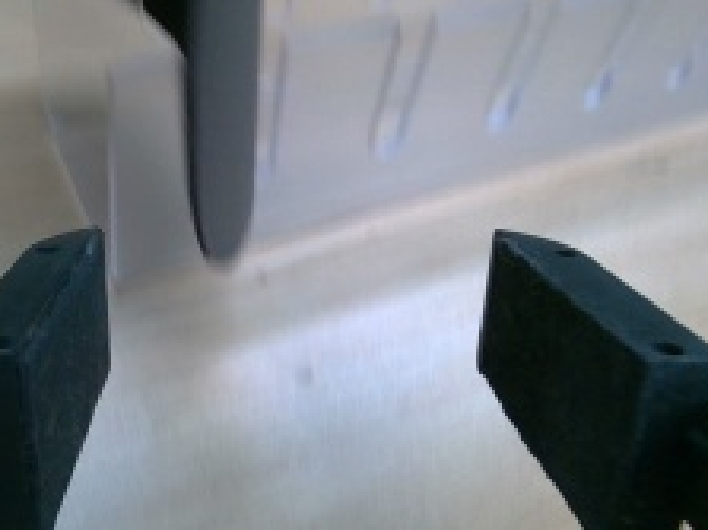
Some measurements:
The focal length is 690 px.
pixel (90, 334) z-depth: 3.5 in
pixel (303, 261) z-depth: 7.6 in
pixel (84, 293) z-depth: 3.4 in
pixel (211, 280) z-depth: 7.1 in
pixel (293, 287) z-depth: 7.3 in
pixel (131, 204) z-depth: 5.9 in
